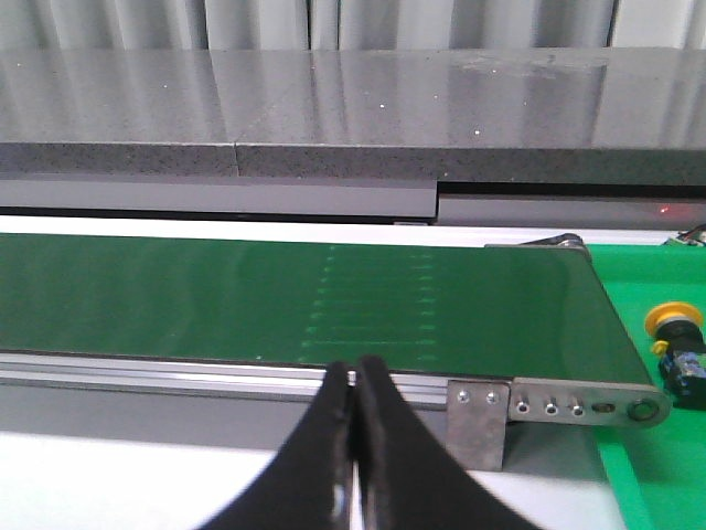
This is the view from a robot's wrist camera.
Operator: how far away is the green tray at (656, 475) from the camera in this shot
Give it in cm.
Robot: 31.7
